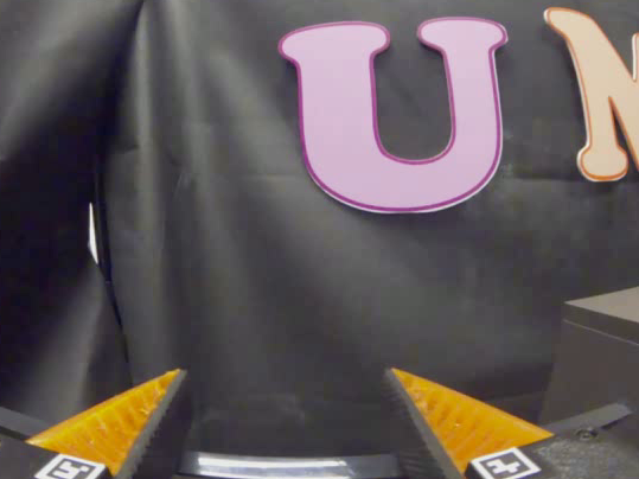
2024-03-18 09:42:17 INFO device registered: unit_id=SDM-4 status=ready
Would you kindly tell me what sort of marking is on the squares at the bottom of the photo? A blocky black-and-white pattern
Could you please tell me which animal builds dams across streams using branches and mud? Beavers build dams across streams using branches and mud.
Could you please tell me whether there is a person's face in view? No, there isn't.
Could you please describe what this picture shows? A robot gripper's two orange fingers point toward a black sheet-like backdrop decorated with a large purple letter U and part of a peach-coloured letter, with a dark boxy object at the right.
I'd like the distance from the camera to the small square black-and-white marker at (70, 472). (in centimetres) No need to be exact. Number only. 6
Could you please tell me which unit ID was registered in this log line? The registered unit ID is SDM-4.
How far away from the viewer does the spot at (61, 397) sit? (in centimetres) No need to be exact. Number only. 34
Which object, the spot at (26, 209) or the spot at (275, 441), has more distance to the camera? spot at (275, 441)
